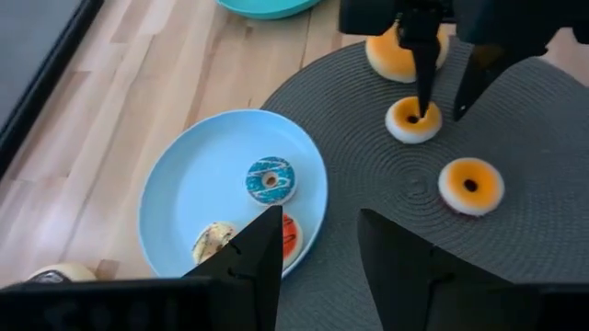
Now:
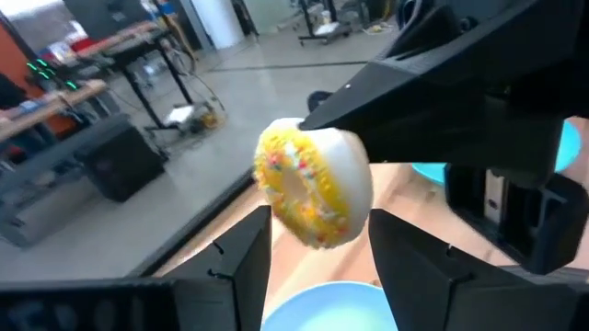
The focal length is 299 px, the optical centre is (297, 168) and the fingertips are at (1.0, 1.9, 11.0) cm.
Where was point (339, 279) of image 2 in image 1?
[196, 120]
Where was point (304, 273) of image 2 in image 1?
[166, 119]
